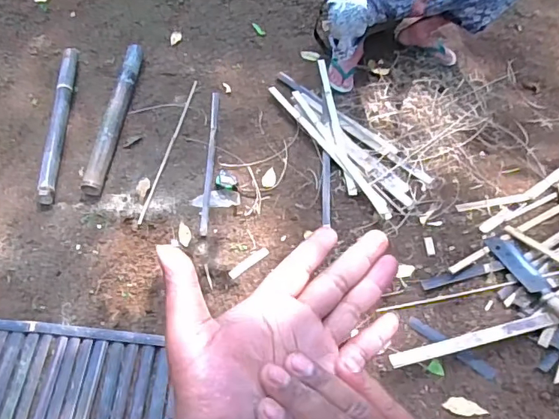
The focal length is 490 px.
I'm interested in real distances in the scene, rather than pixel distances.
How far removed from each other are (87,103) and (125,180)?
41.5cm

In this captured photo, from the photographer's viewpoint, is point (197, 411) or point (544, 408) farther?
point (544, 408)

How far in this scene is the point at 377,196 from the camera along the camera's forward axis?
5.493 ft

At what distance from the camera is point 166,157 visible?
1736 mm

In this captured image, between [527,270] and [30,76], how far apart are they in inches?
74.52

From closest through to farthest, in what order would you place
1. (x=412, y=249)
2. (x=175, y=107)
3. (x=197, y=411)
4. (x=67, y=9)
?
(x=197, y=411) → (x=412, y=249) → (x=175, y=107) → (x=67, y=9)

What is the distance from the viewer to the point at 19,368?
50.48 inches

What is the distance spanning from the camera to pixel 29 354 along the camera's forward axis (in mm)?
1306

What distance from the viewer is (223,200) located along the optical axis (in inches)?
64.35

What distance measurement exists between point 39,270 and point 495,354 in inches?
51.92

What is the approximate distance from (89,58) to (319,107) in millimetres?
973

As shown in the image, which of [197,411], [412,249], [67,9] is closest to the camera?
[197,411]

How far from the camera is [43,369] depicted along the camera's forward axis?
1.290m

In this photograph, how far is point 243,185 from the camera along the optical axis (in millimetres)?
1679

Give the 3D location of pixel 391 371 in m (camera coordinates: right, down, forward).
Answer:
(0.293, 0.433, 1.361)

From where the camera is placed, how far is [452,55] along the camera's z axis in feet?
6.925

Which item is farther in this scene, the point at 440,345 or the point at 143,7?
the point at 143,7

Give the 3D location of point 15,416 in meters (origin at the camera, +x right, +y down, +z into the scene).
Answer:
(-0.693, 0.545, 1.225)

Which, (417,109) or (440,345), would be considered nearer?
(440,345)

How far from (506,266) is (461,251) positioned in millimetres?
125

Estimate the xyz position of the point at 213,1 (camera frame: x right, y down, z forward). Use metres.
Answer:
(-0.303, -0.946, 2.209)

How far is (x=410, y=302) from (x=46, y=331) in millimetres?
1050

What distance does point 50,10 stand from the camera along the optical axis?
209.9cm
